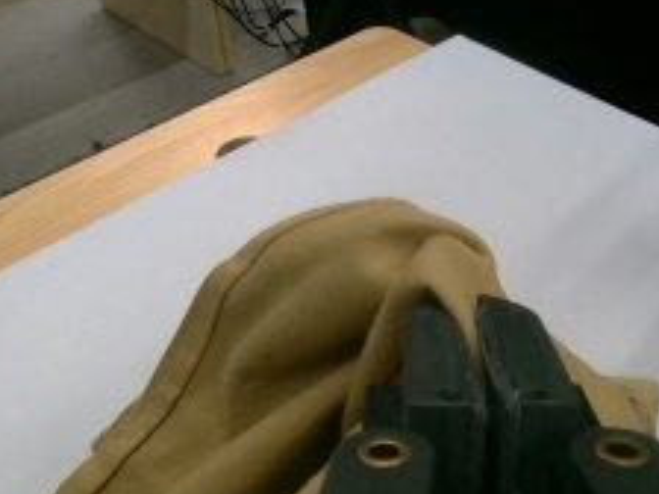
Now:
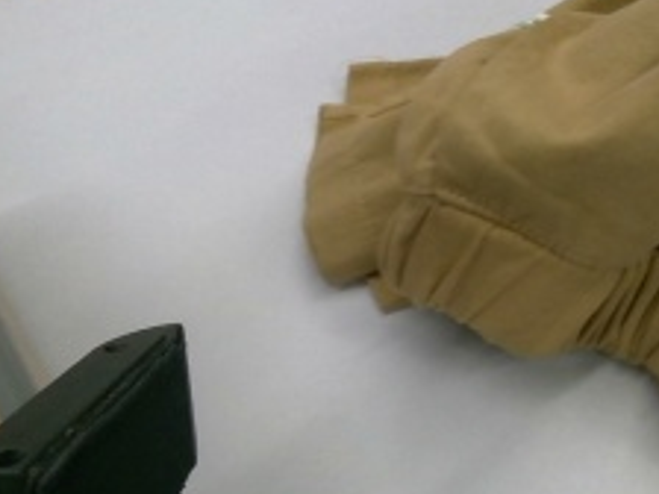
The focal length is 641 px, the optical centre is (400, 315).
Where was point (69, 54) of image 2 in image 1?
out of view
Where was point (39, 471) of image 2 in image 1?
on the gripper
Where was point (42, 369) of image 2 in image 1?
out of view
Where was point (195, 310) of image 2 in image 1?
out of view
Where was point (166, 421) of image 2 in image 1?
on the gripper
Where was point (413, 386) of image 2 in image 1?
out of view
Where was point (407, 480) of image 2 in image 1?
out of view
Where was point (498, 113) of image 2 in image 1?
out of view
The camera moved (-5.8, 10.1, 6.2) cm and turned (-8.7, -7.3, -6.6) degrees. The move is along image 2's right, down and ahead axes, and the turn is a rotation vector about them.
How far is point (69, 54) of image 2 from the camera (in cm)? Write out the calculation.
Match in image 1: out of view, so can't triangulate
Depth by eye ≈ 29.3 cm
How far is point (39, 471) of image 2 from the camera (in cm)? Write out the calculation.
Match in image 1: it moves with the camera, so can't triangulate
Depth by eye ≈ 6.0 cm
